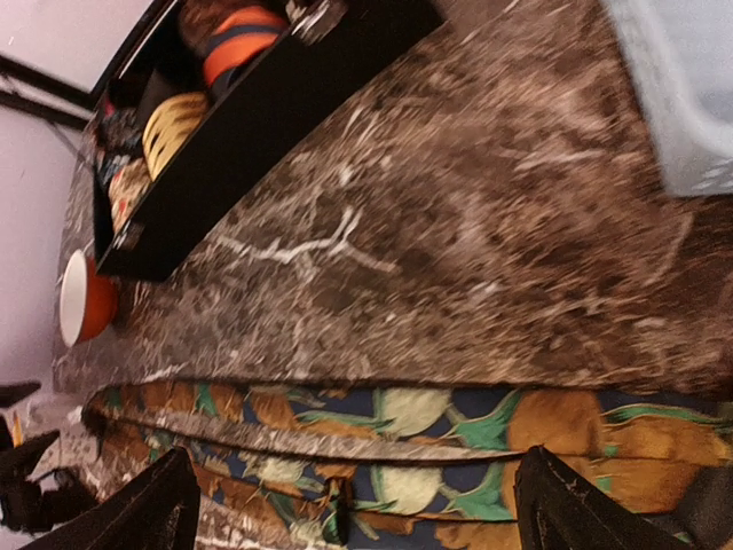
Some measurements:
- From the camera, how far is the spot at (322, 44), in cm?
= 21.4
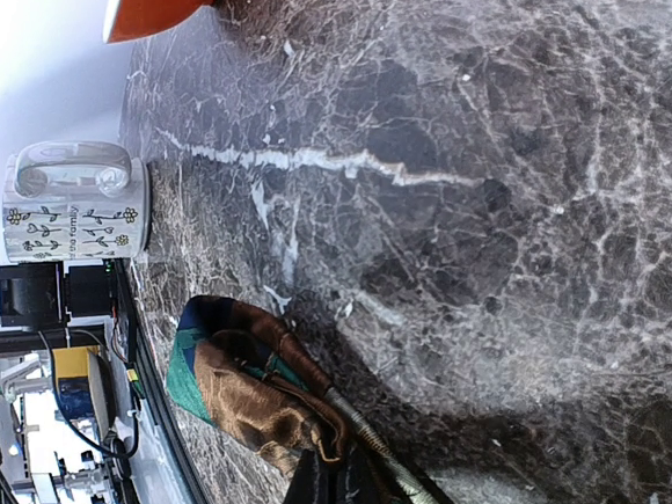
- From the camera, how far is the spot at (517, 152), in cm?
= 6.6
